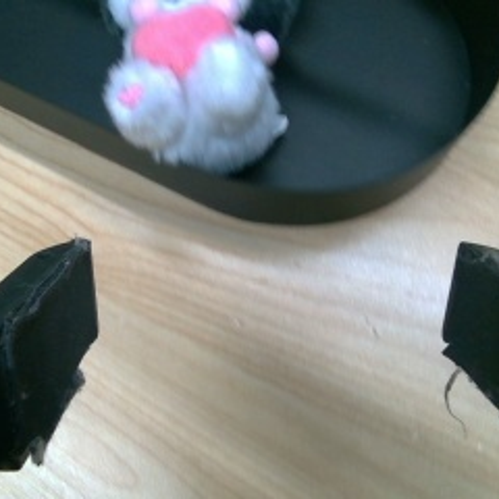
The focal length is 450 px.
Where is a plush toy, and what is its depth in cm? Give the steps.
Location: (192, 102)
Endpoints: (107, 86), (271, 86)
Apparent span = 271 − 107 = 164 px
True span ≈ 4.9 cm
Distance from the camera = focal length × true span / apparent span = 450 × 4.9 / 164 = 13.4 cm
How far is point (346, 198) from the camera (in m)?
0.149
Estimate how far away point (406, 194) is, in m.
0.173
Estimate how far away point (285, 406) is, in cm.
14.8
